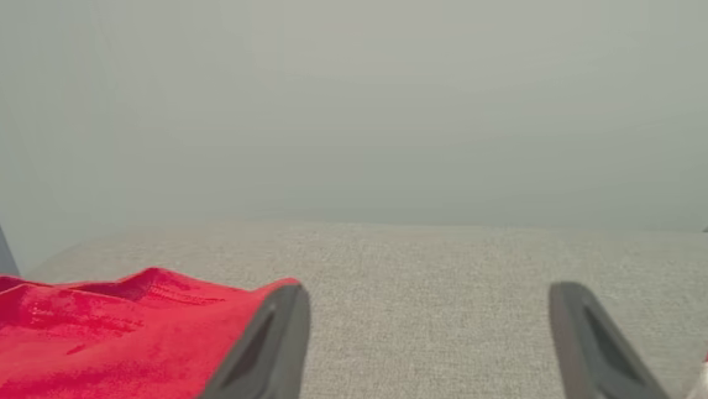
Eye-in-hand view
How distant is the surface at (x=177, y=299) from the surface at (x=654, y=166) (metres)? No need to be exact. 0.57 m.
Depth reading at the surface at (x=199, y=288) (metres)? No need to be exact. 0.37 m.
From this vantage point, how far off is the surface at (x=177, y=299) (metres)? No need to be exact. 0.37 m.
Work out how far the surface at (x=268, y=75) is from the surface at (x=283, y=316). Answer in metres. No need to be exact. 0.66 m.
